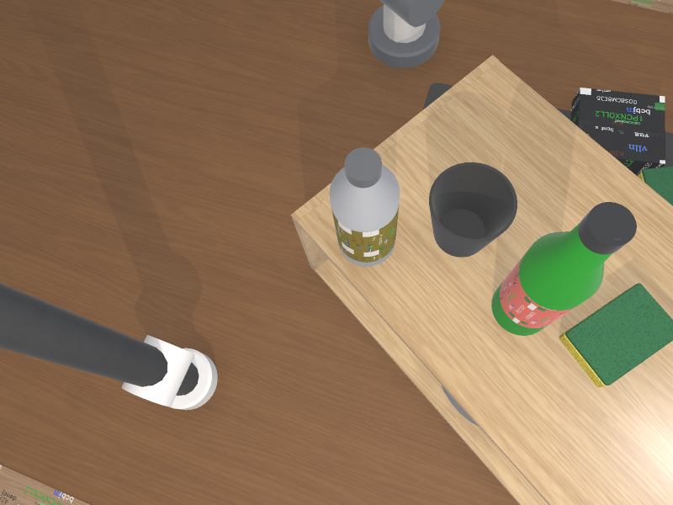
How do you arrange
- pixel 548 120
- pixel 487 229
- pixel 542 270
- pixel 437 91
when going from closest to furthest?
1. pixel 542 270
2. pixel 487 229
3. pixel 548 120
4. pixel 437 91

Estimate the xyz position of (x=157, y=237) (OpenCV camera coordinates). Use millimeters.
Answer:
(-274, -23, 835)

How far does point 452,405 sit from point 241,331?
0.308m

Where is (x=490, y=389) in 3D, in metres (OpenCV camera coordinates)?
(0.152, 0.135, 0.540)

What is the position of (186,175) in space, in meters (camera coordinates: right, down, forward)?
(-0.239, -0.122, 0.866)

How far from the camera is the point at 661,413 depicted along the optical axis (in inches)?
20.54

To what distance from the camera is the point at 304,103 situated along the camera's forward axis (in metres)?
0.895

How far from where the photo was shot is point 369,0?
954 mm

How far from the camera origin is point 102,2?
3.264ft

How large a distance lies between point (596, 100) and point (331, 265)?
0.465m

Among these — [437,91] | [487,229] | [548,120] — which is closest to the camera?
[487,229]

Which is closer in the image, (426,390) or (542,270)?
(542,270)

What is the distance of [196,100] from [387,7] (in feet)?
1.125

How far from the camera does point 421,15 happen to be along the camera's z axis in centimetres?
80.2

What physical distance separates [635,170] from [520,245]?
0.346m

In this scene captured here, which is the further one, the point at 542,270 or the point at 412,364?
the point at 412,364

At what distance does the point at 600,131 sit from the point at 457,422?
467mm

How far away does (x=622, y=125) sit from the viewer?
0.798m

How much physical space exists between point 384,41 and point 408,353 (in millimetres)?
497

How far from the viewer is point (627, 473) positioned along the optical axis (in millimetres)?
507

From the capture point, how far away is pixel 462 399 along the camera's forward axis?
539 millimetres

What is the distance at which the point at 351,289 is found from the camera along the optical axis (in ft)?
2.543

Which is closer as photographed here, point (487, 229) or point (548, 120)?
point (487, 229)
